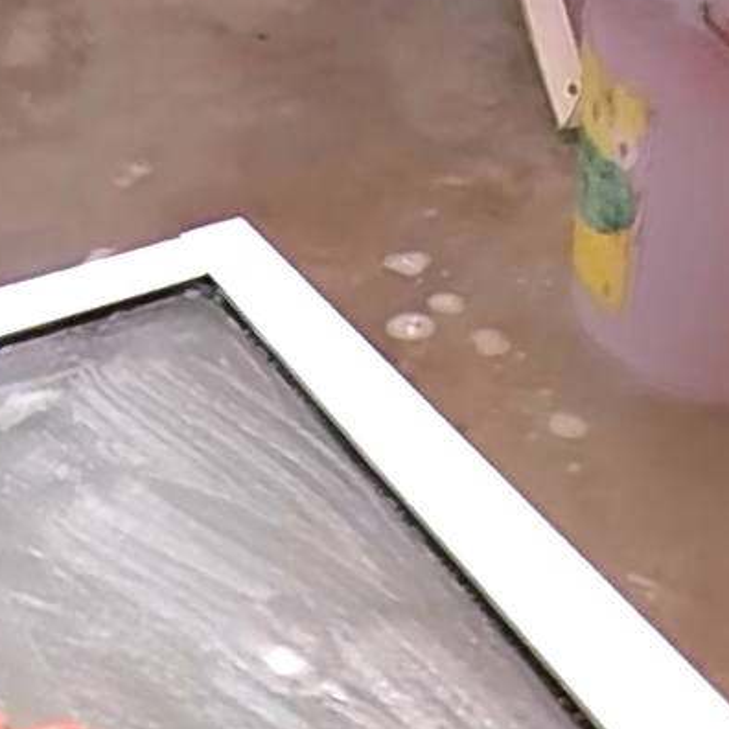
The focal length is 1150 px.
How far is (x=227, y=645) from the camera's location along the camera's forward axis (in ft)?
1.708

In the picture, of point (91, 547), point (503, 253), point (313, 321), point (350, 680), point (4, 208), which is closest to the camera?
point (350, 680)

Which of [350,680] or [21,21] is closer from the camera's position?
[350,680]

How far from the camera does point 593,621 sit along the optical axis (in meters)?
0.519

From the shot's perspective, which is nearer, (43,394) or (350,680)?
(350,680)

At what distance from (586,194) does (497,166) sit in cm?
22.8

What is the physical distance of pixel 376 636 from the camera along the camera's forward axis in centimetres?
52.8

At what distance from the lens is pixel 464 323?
76.8cm

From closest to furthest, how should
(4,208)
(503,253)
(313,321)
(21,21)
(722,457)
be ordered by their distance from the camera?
1. (722,457)
2. (313,321)
3. (503,253)
4. (4,208)
5. (21,21)

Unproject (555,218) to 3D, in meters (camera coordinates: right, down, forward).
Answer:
(0.133, -0.102, 0.829)

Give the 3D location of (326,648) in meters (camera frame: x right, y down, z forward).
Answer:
(-0.017, 0.130, 0.520)

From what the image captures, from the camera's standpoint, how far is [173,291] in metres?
0.762

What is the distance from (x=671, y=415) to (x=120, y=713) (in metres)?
0.358

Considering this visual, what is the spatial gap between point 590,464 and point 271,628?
0.215 metres

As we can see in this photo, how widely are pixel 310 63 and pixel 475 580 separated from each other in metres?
0.670

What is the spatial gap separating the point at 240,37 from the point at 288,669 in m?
0.794

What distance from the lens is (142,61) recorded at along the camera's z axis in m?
1.155

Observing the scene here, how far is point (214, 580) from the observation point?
0.556m

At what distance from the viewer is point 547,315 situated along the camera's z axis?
2.452ft

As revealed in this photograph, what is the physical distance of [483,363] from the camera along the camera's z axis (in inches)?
29.23

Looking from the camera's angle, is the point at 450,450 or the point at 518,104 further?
the point at 518,104

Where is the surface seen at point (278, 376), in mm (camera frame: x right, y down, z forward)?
(-52, 7, 686)

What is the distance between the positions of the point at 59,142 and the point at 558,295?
0.496 meters
